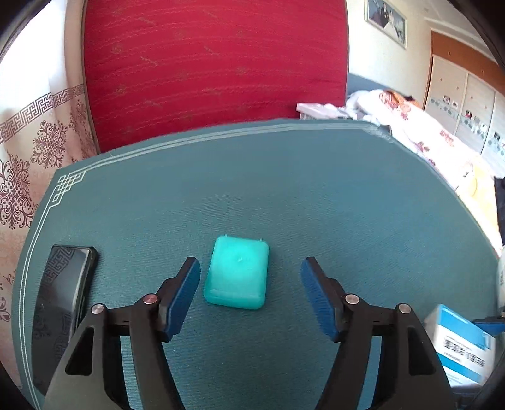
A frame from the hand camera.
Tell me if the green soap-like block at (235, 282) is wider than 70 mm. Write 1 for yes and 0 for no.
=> 0
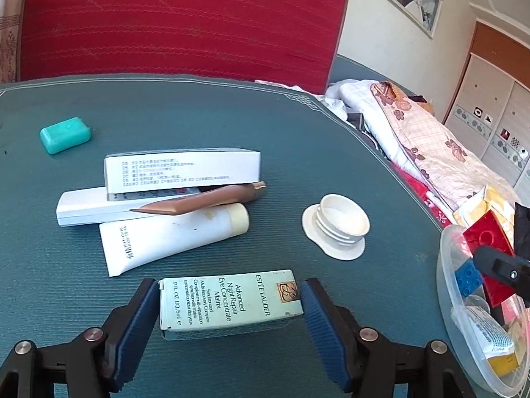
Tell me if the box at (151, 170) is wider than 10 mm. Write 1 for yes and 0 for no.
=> 1
